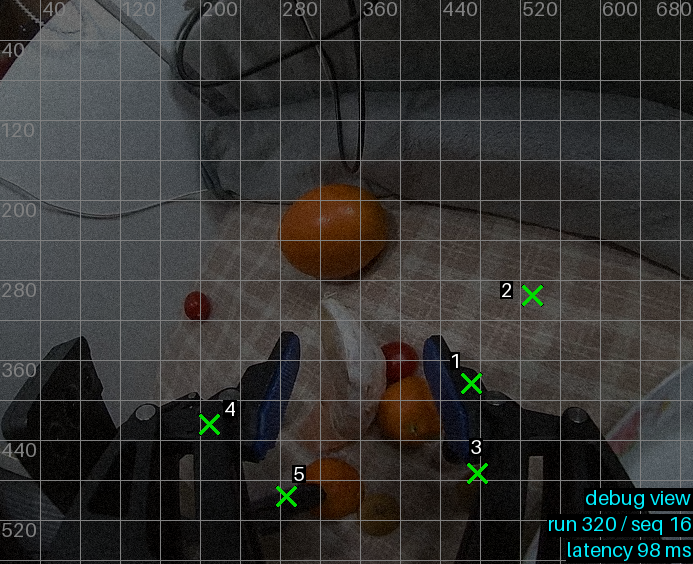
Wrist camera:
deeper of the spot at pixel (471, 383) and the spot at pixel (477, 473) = The spot at pixel (477, 473)
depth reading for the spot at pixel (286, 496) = 10.7 centimetres
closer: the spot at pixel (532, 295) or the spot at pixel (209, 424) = The spot at pixel (209, 424)
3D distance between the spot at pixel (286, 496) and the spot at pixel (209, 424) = 7.5 centimetres
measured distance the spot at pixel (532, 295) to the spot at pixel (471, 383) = 9.7 centimetres
